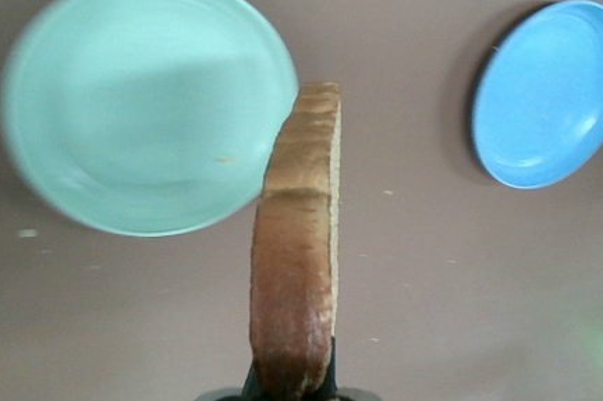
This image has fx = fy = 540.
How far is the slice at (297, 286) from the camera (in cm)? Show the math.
Real span ≈ 1.8 cm
Edges: (251, 285), (336, 287)
Span in the image = √((336 − 251)² + (287 − 285)²) = 85 px
Depth = focal length × real span ÷ span in the image = 540 × 1.8 ÷ 85 = 11.4 cm
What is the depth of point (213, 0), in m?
0.37
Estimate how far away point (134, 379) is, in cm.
48.0
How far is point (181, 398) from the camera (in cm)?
50.8
